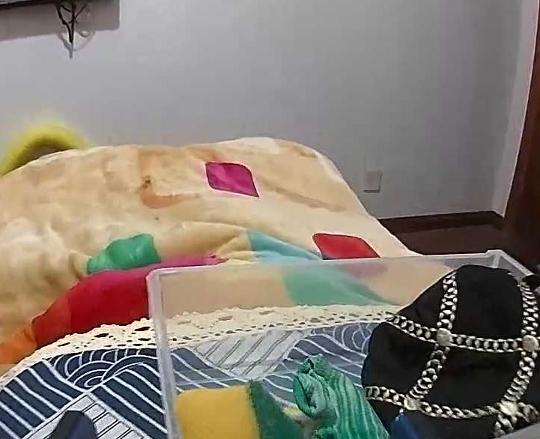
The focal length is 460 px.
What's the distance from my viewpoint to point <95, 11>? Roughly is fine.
50 in.
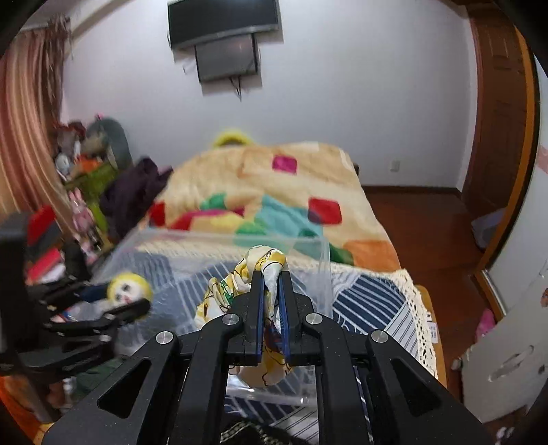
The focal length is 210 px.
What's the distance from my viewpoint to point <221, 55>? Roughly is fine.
38 in.
